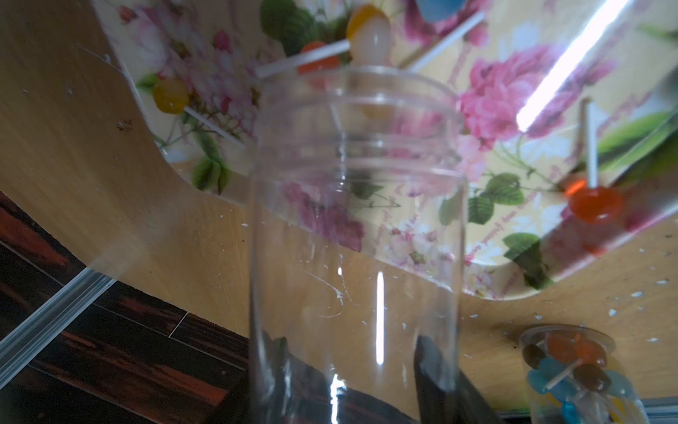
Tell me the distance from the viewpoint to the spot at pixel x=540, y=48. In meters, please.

0.068 meters

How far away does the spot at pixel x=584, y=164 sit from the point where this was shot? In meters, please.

0.086 meters

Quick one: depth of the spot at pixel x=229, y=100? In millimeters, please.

107 millimeters

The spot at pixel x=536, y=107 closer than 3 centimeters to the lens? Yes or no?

no

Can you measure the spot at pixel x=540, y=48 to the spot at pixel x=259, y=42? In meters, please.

0.091 meters

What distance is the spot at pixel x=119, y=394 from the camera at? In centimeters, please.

42.4 centimeters

